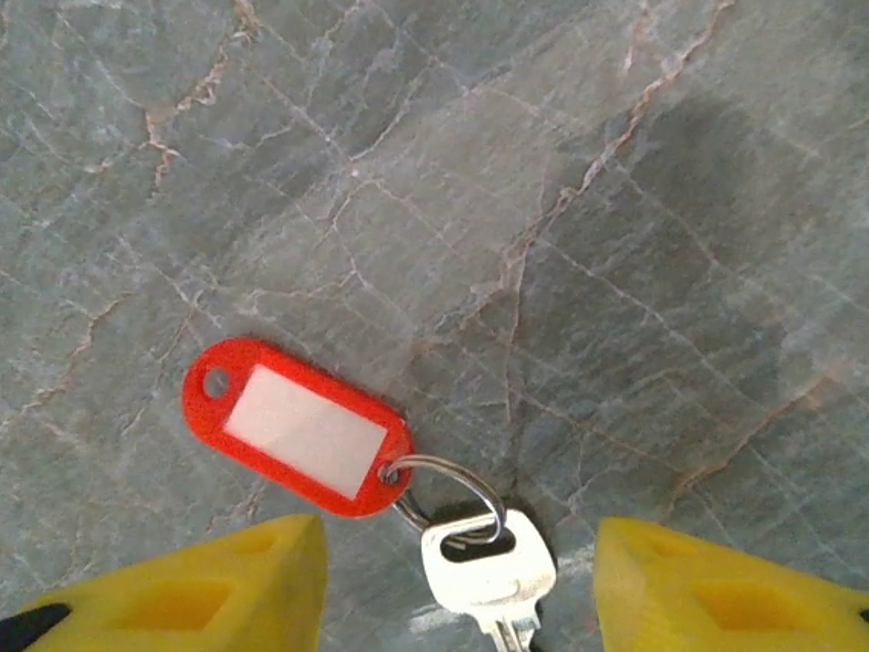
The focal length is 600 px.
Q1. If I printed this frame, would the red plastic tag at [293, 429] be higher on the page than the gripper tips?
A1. Yes.

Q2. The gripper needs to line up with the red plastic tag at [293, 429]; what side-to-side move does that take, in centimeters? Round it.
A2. 3cm to the left.

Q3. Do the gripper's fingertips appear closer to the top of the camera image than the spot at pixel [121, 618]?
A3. Yes.

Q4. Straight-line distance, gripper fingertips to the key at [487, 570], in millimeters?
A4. 23mm, roughly.

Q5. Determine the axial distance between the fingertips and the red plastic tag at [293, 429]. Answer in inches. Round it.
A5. Roughly 1in ahead of the tips.

